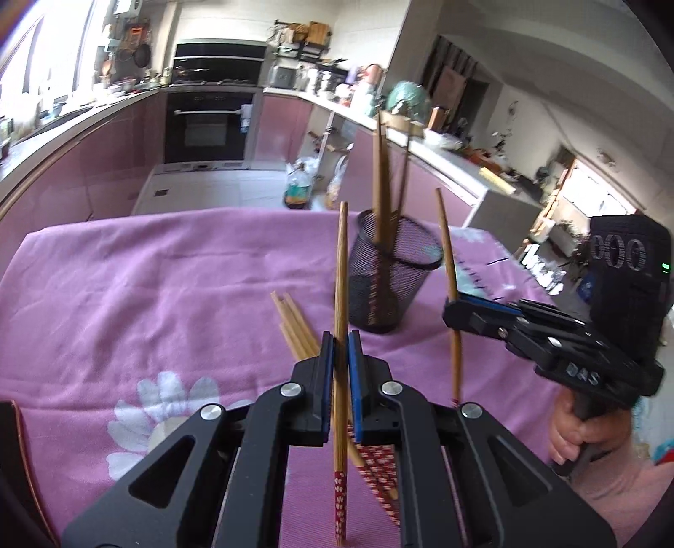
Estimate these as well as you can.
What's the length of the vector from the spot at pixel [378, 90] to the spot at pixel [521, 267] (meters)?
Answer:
Going straight from the spot at pixel [378, 90] to the spot at pixel [521, 267] covers 1.55 metres.
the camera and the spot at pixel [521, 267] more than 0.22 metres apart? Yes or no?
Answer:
yes
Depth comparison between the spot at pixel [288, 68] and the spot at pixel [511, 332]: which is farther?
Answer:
In terms of distance to the camera, between the spot at pixel [288, 68] and the spot at pixel [511, 332] the larger belongs to the spot at pixel [288, 68].
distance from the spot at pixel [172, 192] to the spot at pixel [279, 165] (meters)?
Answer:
The Euclidean distance from the spot at pixel [172, 192] to the spot at pixel [279, 165] measures 1.04 metres.
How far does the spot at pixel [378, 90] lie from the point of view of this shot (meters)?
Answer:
In camera coordinates, the spot at pixel [378, 90] has a depth of 1.43 metres.
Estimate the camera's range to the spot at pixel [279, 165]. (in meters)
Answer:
From the viewpoint of this photo, the spot at pixel [279, 165] is 2.25 metres away.
